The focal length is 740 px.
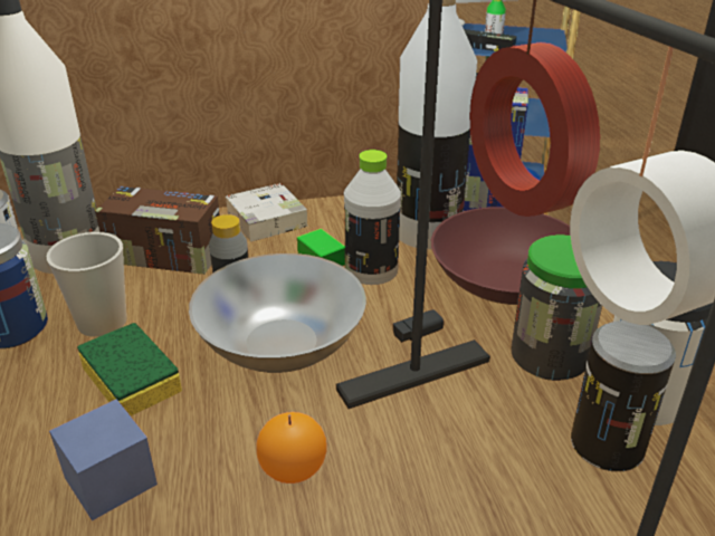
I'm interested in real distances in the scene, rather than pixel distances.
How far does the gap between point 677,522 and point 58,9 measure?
1.11 meters

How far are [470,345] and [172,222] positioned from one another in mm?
370

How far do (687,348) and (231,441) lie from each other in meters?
0.41

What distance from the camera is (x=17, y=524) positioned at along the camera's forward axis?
1.976ft

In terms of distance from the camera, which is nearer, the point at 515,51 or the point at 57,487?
the point at 515,51

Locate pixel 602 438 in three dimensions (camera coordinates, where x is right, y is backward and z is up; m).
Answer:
(0.208, -0.621, -0.144)

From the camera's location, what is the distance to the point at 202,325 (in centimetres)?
75.4

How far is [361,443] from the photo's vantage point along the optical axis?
0.67 metres

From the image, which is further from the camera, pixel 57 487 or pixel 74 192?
pixel 74 192

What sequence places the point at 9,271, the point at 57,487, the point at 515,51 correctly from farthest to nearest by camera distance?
the point at 9,271
the point at 57,487
the point at 515,51

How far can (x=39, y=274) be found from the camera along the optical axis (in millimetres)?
899

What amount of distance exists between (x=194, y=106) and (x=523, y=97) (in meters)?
0.61

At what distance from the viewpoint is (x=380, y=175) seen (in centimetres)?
82.2

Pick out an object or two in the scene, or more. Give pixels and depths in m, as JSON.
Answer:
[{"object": "bowl", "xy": [277, 310], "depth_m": 0.826}, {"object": "cup", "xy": [92, 285], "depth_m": 0.755}]

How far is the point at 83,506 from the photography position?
61.3 cm

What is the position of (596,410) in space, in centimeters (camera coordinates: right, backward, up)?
(20.0, -61.4, -11.9)

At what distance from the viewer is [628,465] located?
0.63 meters

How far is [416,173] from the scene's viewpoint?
893 millimetres
